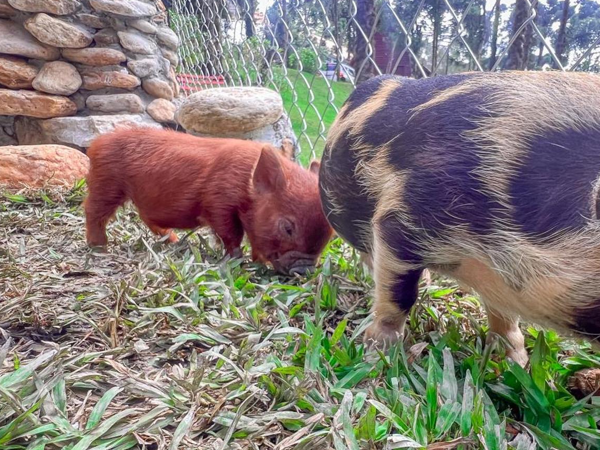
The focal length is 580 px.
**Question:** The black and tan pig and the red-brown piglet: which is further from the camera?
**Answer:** the red-brown piglet

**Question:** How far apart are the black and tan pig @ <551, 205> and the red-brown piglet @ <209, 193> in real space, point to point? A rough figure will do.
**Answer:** ~56 cm

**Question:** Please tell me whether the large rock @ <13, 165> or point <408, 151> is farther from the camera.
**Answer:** the large rock @ <13, 165>

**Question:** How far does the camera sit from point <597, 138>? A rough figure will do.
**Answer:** ~45 cm

